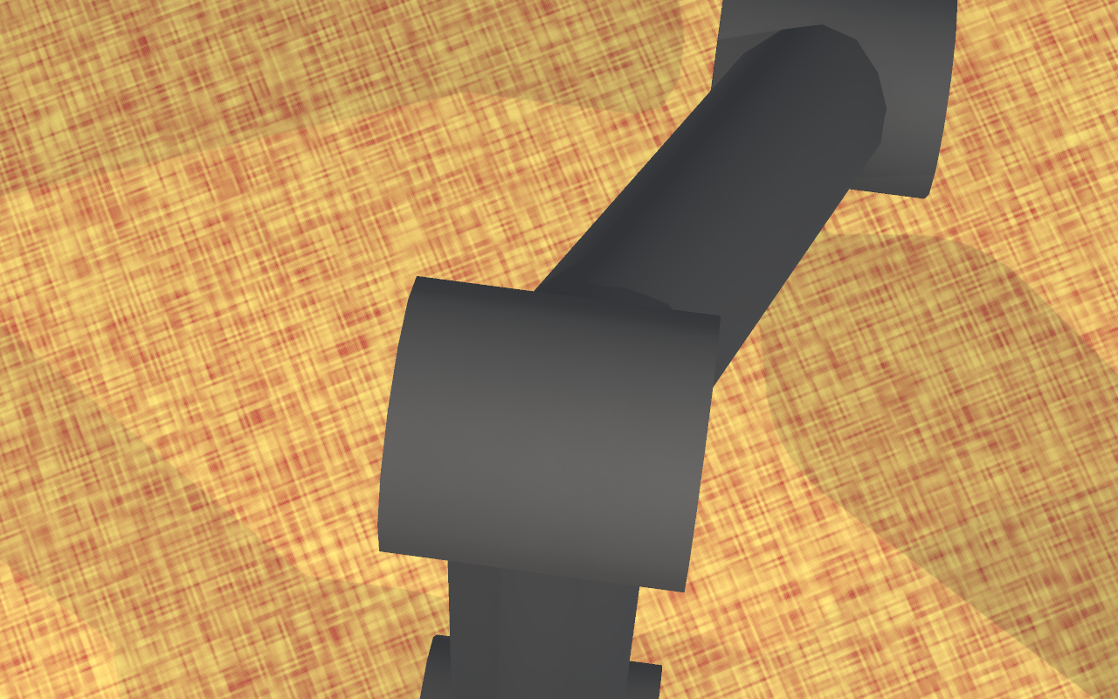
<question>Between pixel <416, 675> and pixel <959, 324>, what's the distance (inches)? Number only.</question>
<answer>9.6</answer>
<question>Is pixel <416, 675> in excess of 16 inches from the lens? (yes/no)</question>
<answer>yes</answer>
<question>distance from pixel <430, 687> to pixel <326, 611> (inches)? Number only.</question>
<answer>6.2</answer>
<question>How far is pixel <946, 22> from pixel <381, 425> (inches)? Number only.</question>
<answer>11.1</answer>
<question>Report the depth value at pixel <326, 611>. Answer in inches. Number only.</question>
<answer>40.8</answer>
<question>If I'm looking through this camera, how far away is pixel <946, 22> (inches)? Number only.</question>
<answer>35.1</answer>
